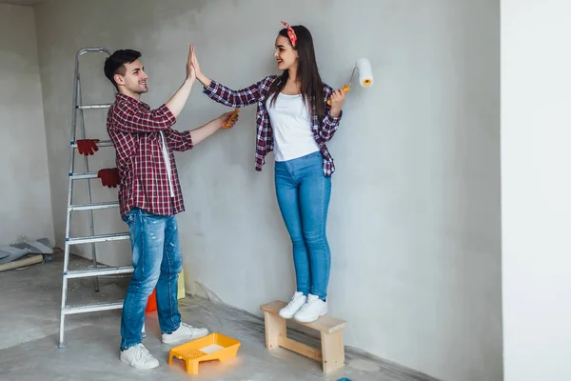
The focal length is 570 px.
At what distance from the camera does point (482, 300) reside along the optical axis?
2.45 metres

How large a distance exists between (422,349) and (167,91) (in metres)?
2.51

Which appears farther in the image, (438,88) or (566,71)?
(438,88)

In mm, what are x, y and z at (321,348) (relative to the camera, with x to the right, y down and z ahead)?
(195, 861, 3127)

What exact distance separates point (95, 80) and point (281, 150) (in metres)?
2.63

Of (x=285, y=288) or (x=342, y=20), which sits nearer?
(x=342, y=20)

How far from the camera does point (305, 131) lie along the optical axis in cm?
286

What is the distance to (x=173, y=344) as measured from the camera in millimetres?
3305

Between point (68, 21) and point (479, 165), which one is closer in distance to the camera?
point (479, 165)

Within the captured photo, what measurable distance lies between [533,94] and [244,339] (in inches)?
84.1

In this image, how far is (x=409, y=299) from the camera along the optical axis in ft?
8.98

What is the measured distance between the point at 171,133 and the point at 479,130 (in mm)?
1678

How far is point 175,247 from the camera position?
319 centimetres

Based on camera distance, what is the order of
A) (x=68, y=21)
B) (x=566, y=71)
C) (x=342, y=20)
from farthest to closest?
(x=68, y=21)
(x=342, y=20)
(x=566, y=71)

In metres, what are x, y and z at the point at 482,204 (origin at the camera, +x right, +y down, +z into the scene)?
(0.83, 0.06, 2.41)

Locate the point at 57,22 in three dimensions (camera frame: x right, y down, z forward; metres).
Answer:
(-2.14, -1.58, 5.38)

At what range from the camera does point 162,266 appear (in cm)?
321

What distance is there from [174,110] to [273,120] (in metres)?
0.50

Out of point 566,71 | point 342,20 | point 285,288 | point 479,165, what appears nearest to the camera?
point 566,71

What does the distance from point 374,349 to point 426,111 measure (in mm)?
1237

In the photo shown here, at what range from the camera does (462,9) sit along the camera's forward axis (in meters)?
2.37

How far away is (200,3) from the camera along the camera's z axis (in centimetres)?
371

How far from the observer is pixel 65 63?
5.35 m
